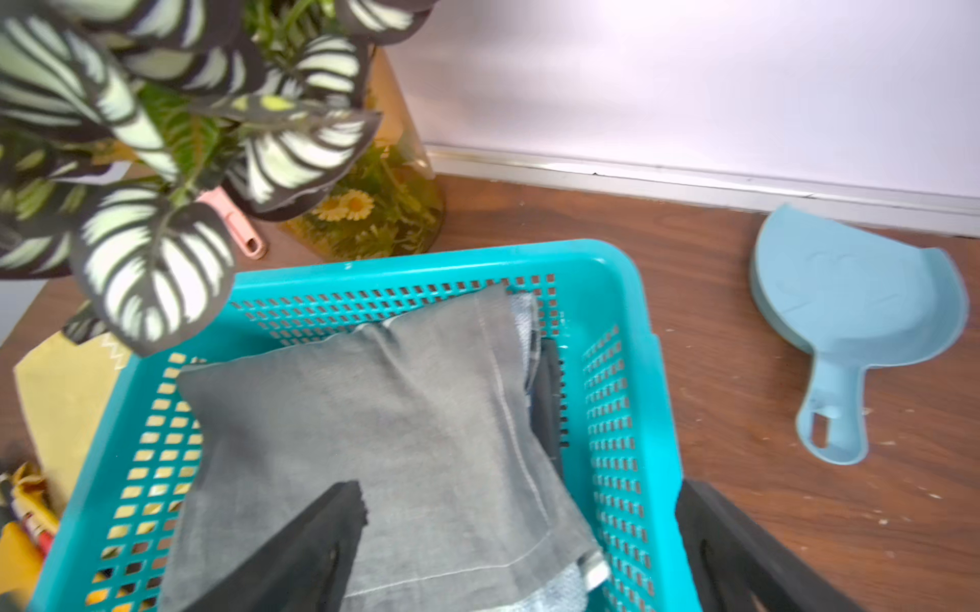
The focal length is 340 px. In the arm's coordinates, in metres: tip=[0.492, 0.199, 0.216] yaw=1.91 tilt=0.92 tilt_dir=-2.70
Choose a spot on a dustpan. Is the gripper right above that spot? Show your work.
Dustpan: at (848, 319)
Going straight down, the gripper lands at: (525, 493)
Offset right in the image ≈ 0.261 m
Offset up in the image ≈ 0.118 m
Image right, in the arm's axes = (cos(yaw), sin(yaw)) = (cos(1.91), sin(1.91)) = (-0.333, 0.943)
Image up, in the arm's axes = (-sin(yaw), cos(yaw)) = (-0.943, -0.333)
Move = offset right · image right + offset up · image up = 0.261 · (-0.333, 0.943) + 0.118 · (-0.943, -0.333) = (-0.198, 0.207) m
Goal = tip + move = (0.492, 0.199) + (-0.198, 0.207) = (0.294, 0.406) m
Distance to move = √((-0.198)² + 0.207²) = 0.286 m
Lined up (within 0.02 m)? 0.286 ≥ 0.02, so no
